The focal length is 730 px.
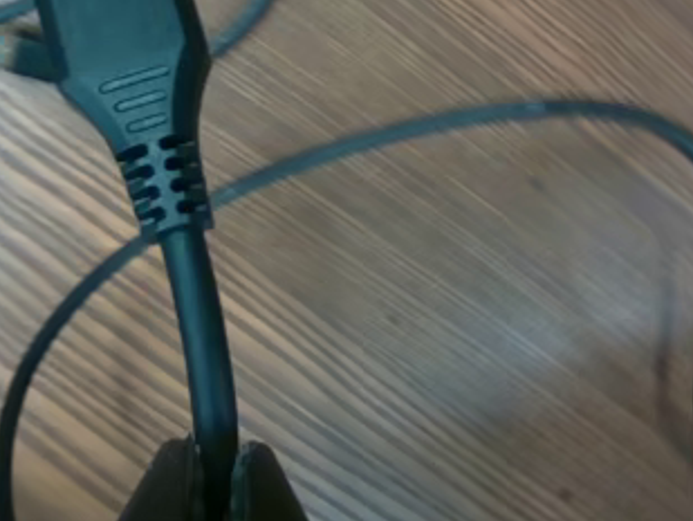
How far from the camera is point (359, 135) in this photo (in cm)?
27.8

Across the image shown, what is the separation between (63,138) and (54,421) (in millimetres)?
112

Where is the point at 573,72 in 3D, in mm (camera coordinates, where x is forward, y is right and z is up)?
(292, 85, 72)

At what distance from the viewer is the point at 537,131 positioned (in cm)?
29.4

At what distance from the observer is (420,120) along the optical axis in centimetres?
28.2

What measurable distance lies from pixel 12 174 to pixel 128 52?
0.615 ft

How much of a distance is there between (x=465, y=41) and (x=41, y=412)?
217 mm

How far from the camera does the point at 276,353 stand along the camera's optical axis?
0.955 feet

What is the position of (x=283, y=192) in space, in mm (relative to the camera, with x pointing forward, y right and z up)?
(276, -25, 26)

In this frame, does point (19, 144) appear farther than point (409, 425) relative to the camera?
No

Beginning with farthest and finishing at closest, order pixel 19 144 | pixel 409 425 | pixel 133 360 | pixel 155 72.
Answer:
pixel 409 425, pixel 133 360, pixel 19 144, pixel 155 72

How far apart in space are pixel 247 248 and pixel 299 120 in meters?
0.05

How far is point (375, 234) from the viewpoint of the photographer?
28.9 cm

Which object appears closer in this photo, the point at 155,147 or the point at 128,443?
the point at 155,147

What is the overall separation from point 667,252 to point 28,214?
25.4cm

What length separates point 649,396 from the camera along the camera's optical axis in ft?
1.09

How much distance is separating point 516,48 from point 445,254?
83 millimetres

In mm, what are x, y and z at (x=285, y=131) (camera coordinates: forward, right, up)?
(271, -23, 48)

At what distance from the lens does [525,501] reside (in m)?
0.33

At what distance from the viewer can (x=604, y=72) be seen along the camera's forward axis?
29.5 centimetres

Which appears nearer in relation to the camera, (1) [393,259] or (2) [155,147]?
(2) [155,147]

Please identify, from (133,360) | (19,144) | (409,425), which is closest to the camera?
(19,144)

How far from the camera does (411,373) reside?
1.004 ft
